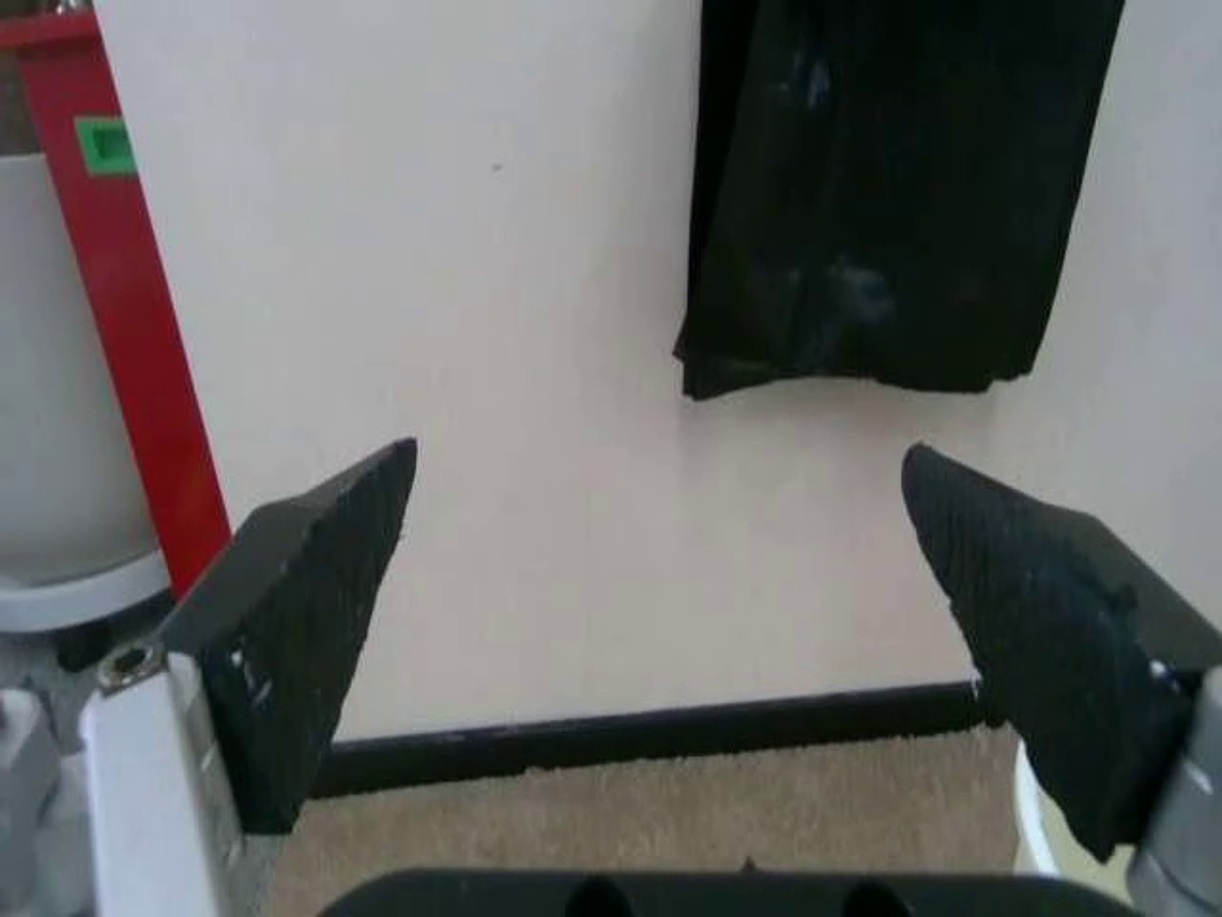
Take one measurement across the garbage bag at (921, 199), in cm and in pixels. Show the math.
Real size: about 29.0 cm
Edges: (694, 199), (1075, 199)
Size in pixels = 1075 - 694 = 381 px
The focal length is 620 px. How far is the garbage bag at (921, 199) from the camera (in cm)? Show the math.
Distance = focal length * real size / size in pixels = 620 * 29.0 / 381 = 47.2 cm
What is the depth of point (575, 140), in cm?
48.5
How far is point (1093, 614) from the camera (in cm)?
8.0
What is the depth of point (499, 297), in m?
0.522
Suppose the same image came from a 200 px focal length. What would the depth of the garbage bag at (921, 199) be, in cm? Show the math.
Distance = focal length * real size / size in pixels = 200 * 29.0 / 381 = 15.2 cm
